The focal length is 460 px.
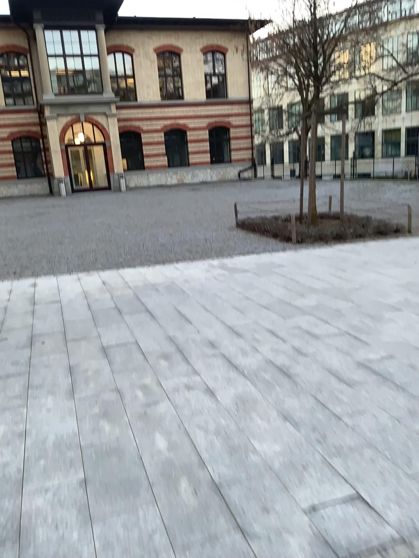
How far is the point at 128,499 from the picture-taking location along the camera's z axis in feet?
7.15

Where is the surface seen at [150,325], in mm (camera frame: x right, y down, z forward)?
(-576, 517, 4594)

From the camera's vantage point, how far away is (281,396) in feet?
10.1

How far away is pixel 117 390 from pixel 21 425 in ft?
2.16

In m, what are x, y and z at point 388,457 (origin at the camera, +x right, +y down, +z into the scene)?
(0.94, 0.97, 2.41)

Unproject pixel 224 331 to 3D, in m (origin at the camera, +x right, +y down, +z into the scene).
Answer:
(0.15, 0.55, 4.35)

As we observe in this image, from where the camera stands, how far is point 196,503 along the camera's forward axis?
2133 mm

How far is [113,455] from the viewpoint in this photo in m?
2.51

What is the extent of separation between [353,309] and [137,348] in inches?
89.1

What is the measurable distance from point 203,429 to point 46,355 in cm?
183

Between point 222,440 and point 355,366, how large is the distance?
1390 mm

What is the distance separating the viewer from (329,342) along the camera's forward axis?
398 centimetres

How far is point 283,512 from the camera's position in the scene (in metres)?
2.06

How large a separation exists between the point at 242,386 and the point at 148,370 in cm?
76

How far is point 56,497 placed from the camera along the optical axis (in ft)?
7.23

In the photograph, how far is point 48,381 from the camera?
3.45m

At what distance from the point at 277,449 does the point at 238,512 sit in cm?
52

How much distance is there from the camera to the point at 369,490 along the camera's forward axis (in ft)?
7.14
